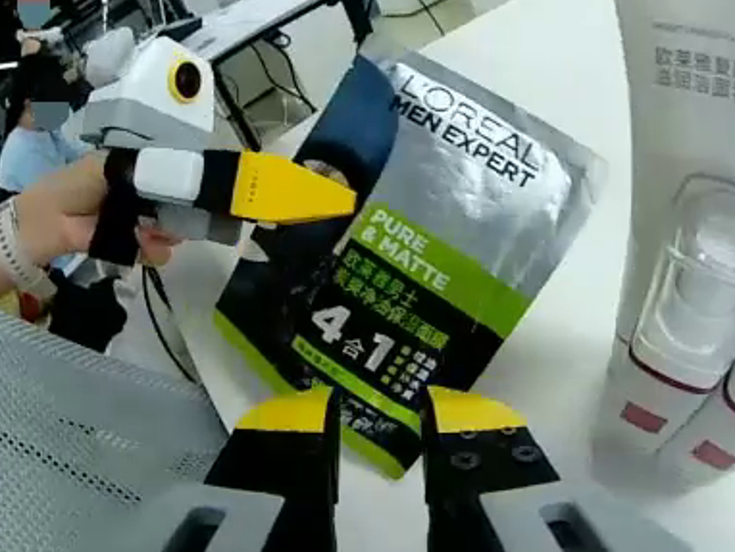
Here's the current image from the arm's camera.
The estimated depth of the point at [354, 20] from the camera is 23.4 inches.
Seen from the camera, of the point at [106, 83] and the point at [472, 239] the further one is the point at [106, 83].
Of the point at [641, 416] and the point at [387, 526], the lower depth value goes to the point at [641, 416].
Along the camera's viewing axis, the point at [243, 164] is 5.9 inches out.
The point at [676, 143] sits 2.7 inches from the camera.
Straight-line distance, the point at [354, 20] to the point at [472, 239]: 24.4 inches.
